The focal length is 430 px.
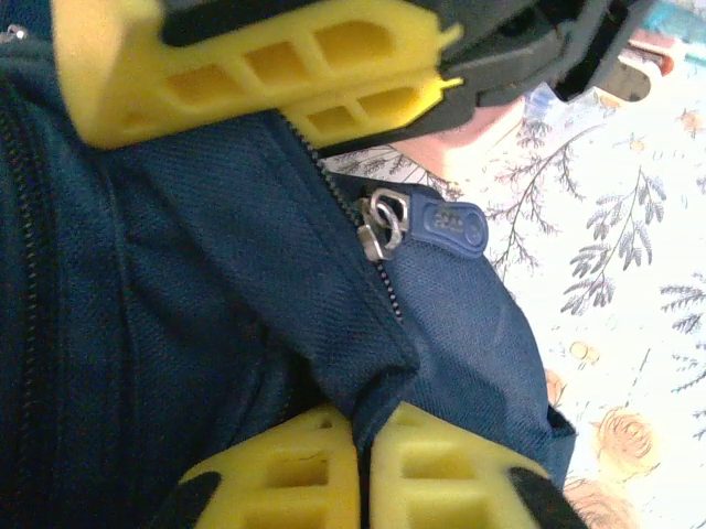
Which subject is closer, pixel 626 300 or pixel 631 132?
pixel 626 300

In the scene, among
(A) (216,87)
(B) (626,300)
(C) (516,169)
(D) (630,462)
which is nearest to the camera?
(A) (216,87)

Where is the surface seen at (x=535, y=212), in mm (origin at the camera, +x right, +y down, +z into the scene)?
(103, -30, 246)

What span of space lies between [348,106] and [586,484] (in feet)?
0.618

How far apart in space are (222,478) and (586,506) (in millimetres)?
175

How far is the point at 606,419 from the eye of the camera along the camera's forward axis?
19.0 cm

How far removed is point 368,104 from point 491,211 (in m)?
0.194

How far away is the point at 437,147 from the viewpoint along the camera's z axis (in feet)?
0.799

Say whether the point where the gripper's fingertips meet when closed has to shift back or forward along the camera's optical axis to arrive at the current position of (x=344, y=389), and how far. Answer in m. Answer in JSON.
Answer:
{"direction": "back", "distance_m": 0.019}

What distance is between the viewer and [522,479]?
0.197 ft

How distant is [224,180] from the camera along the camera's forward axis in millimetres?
72

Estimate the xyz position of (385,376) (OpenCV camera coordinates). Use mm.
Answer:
(5, 19, 74)

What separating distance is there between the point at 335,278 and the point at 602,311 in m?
0.189

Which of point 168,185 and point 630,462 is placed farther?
point 630,462

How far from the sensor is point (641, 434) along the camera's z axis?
0.608 ft

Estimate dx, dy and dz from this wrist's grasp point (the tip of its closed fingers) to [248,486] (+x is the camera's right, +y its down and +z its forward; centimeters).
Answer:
(-1.7, -0.3, -3.3)

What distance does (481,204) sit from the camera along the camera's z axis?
25.3 centimetres

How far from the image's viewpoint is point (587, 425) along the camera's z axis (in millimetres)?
189

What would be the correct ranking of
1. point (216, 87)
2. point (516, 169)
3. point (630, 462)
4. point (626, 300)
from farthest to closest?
point (516, 169), point (626, 300), point (630, 462), point (216, 87)

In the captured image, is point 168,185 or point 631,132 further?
point 631,132

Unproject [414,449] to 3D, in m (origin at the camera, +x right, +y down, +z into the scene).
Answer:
(0.010, 0.031, 0.071)

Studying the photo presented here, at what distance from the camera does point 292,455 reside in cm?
7.1

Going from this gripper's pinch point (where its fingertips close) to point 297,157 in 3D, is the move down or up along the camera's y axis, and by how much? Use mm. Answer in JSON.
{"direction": "up", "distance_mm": 53}

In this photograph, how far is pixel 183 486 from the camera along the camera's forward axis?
2.39 inches

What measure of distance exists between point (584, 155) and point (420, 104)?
22.9 centimetres

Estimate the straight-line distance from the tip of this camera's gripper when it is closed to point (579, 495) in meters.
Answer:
0.138
